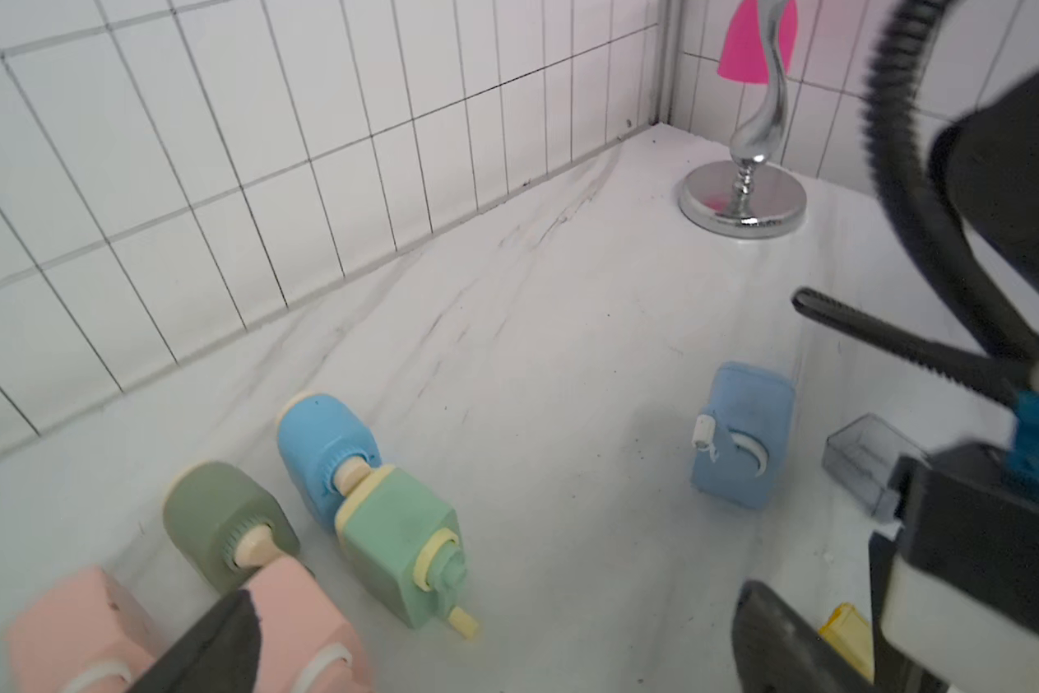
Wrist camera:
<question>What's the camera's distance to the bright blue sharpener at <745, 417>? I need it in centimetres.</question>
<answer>Maybe 37.0 centimetres.</answer>
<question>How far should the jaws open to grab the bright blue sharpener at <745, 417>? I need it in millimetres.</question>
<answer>Roughly 63 millimetres.</answer>
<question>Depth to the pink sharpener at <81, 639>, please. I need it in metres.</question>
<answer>Roughly 0.304 metres.</answer>
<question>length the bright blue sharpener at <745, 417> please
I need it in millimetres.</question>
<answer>close to 92 millimetres</answer>
